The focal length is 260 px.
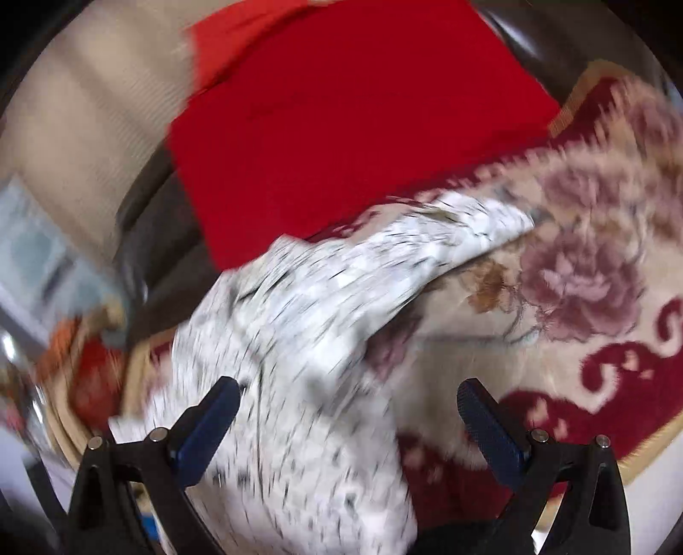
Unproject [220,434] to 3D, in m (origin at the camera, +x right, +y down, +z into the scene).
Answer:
(-0.048, 0.051, 0.083)

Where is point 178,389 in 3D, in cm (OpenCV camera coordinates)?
(-26.5, 14.1, 33.7)

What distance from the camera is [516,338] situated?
158 mm

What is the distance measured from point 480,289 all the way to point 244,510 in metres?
0.304

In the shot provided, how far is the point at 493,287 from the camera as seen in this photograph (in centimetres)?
18.8

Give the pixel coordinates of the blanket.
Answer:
(576,278)

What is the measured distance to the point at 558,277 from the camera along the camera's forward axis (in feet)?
0.535

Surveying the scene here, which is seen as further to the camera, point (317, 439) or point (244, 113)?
point (244, 113)

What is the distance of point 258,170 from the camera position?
17.94 inches

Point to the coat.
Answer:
(298, 363)

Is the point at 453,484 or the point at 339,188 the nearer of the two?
the point at 453,484

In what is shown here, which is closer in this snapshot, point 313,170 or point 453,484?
point 453,484

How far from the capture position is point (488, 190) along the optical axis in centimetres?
26.7

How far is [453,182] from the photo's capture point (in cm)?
31.4

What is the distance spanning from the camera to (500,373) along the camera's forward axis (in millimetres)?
151

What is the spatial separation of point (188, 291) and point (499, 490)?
69.8cm

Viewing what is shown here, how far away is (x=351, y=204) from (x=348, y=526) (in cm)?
45.0

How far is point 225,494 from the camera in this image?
0.203m

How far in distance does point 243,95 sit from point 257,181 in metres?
0.220
